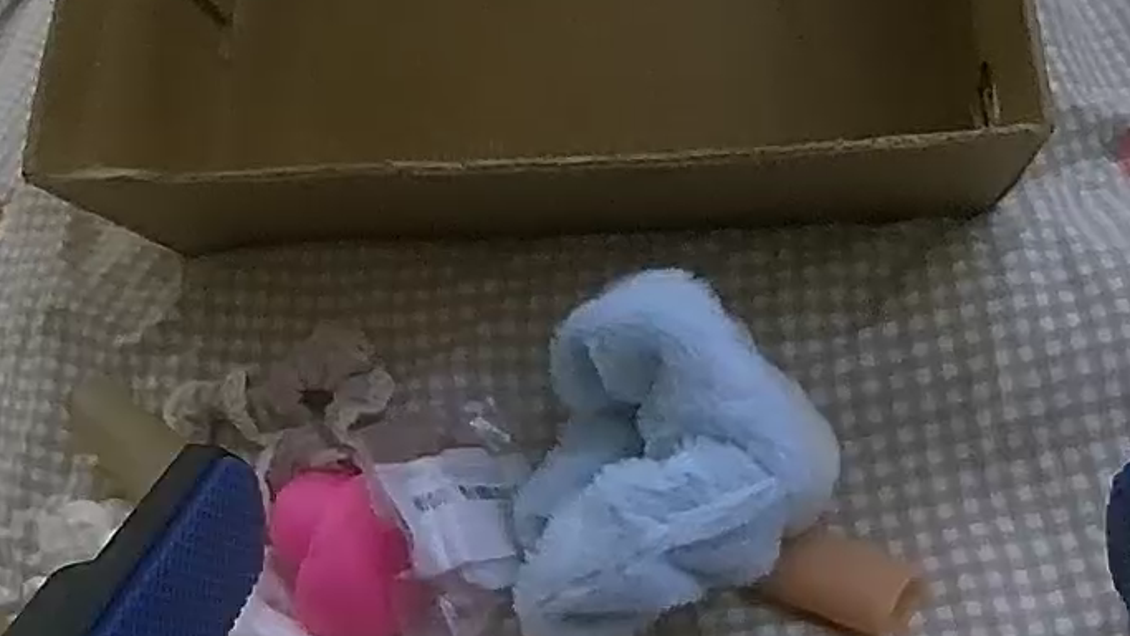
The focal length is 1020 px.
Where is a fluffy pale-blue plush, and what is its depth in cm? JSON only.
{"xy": [669, 489], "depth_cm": 20.9}
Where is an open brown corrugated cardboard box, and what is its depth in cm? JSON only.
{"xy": [536, 183], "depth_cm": 25.3}
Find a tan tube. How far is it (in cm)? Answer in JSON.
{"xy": [859, 592], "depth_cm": 22.8}
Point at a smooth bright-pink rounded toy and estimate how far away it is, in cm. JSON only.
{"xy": [338, 555], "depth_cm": 22.2}
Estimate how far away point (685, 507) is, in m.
0.206
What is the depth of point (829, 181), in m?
0.259
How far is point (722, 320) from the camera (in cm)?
23.2
